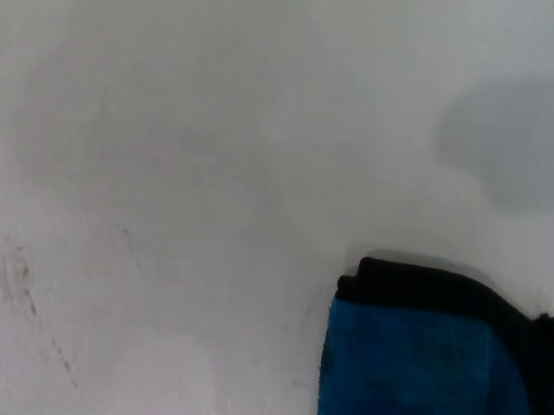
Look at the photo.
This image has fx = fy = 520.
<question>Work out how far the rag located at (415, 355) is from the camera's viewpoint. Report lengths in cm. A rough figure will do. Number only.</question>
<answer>20</answer>
